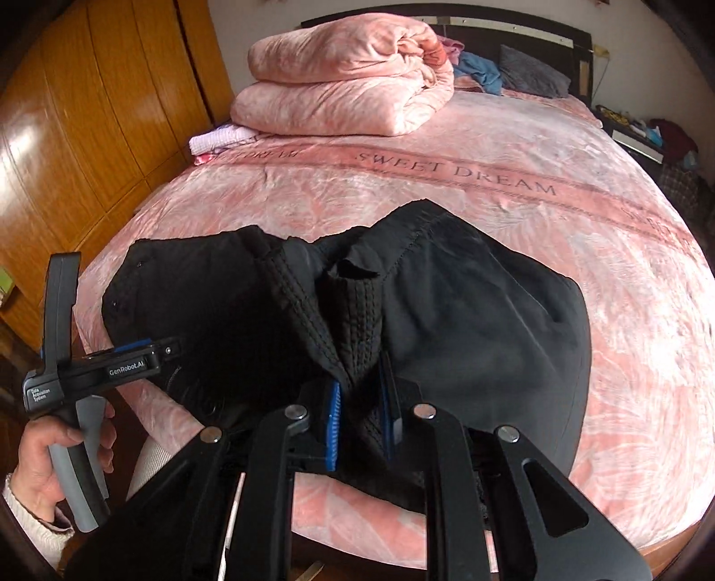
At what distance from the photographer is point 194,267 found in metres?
0.332

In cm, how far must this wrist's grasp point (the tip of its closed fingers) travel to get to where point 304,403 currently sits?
4.9

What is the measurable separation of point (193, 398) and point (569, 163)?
2.733 feet

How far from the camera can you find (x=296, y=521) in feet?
0.555

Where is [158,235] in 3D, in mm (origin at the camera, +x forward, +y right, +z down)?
(508, -474, -141)

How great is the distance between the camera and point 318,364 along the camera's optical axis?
10.9 centimetres

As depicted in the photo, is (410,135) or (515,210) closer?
(515,210)

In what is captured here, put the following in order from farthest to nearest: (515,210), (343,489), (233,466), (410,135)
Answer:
(410,135)
(515,210)
(343,489)
(233,466)

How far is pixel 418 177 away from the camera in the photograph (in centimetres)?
46.1

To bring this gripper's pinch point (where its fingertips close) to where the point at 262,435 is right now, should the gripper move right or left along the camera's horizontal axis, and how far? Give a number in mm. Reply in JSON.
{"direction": "left", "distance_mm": 28}

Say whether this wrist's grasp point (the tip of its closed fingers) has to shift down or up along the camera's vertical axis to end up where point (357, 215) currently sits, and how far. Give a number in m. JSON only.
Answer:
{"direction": "up", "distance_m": 0.159}

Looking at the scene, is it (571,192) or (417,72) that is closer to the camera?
(571,192)

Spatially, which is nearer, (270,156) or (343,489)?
(343,489)

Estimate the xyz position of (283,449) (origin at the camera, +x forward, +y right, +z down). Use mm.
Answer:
(60, -20, 39)

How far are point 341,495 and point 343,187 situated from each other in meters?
0.458

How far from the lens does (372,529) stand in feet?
0.520

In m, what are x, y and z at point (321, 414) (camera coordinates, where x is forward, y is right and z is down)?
(0.078, -0.012, 0.037)

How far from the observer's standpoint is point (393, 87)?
56.1 centimetres

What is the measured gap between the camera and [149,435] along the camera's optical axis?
223 millimetres

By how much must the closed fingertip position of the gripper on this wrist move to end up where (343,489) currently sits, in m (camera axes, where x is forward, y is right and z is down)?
(0.054, -0.015, 0.122)

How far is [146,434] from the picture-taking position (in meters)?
0.225

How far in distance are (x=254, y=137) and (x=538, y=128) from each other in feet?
3.096

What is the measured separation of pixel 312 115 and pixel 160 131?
1658 mm

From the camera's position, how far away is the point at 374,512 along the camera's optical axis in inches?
6.61

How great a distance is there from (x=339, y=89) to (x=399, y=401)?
752mm

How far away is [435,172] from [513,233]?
0.207 metres

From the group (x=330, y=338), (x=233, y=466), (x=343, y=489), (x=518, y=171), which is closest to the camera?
(x=233, y=466)
